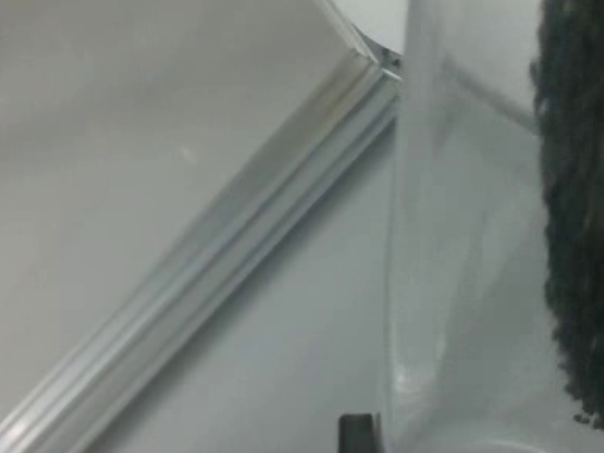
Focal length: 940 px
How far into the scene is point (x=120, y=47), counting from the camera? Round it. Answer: Around 1.3 m
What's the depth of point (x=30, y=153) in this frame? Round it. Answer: Around 1.3 m
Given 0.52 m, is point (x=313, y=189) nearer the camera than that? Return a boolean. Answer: False
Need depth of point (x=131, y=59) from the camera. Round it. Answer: Around 1.3 m
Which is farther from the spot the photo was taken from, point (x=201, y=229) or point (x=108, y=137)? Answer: Point (x=108, y=137)
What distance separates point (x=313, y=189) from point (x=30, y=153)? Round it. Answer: Around 0.5 m
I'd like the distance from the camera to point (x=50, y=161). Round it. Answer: Around 1.3 m
